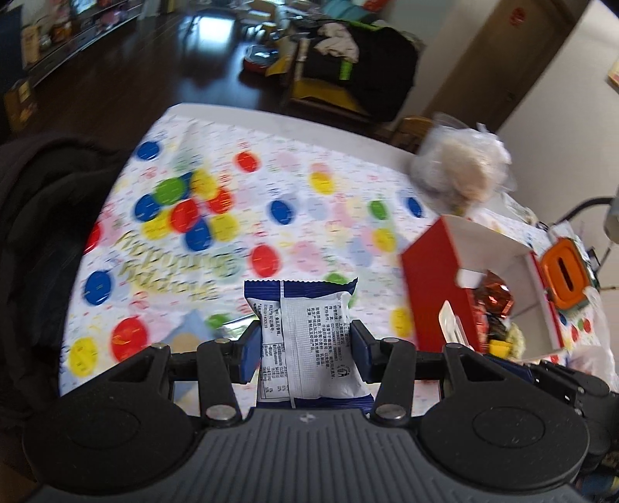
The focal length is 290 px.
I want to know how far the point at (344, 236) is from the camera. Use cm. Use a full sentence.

From the viewpoint of this photo, the point at (344, 236) is 43.3 centimetres away.

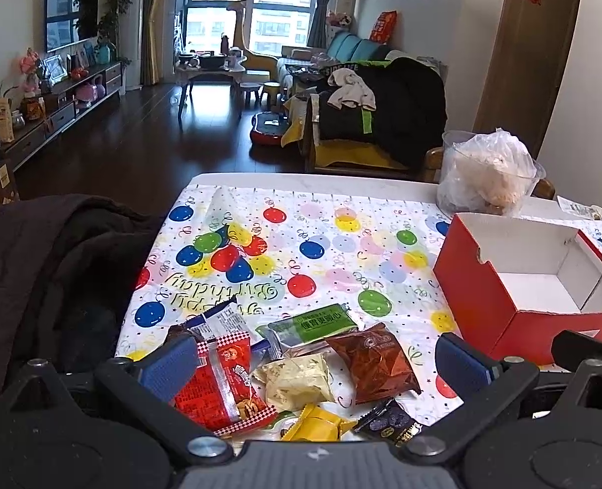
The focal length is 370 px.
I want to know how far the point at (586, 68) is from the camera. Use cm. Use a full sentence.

From the viewpoint of this photo, the point at (586, 68) is 99.3 centimetres away.

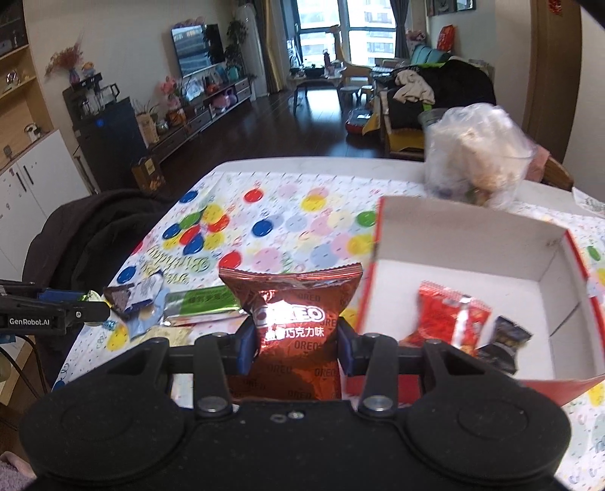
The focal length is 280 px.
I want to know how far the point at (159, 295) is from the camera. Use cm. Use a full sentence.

From the viewpoint of this photo, the point at (159, 295) is 38.4 centimetres away.

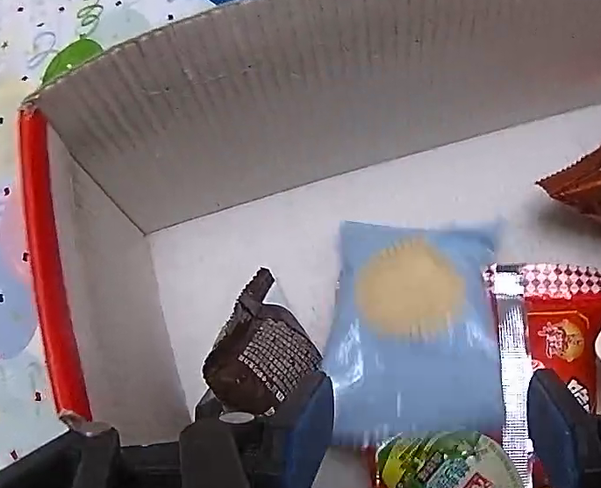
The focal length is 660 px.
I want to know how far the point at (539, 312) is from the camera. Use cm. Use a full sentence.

From the viewpoint of this photo, the point at (539, 312) is 21.6 centimetres away.

